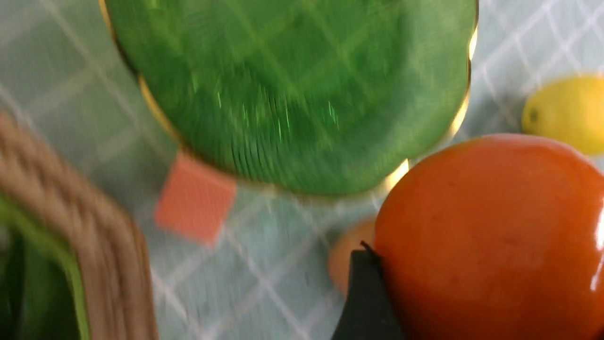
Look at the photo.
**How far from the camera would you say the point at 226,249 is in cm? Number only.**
27

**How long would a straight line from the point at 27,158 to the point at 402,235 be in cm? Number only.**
20

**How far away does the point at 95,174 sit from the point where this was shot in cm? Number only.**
25

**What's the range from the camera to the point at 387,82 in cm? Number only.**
32

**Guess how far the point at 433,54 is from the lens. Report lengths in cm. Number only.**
33

